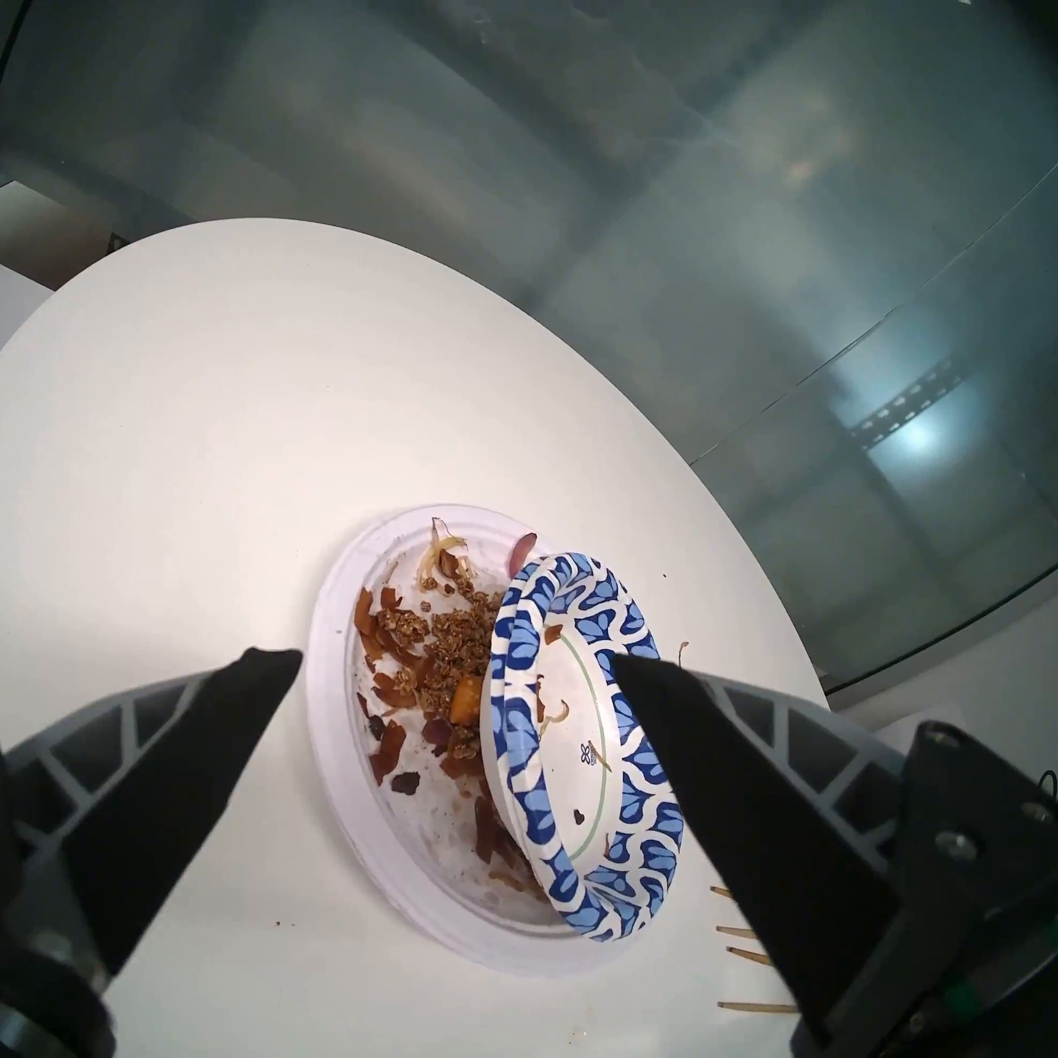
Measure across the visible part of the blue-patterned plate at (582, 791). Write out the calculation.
Physical span ≈ 16.3 cm
Edges: (549, 556), (606, 940)
Apparent span = √((606 − 549)² + (940 − 556)²) = 388 px
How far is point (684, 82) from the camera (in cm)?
59.0
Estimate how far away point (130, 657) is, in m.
0.189
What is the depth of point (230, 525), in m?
0.250
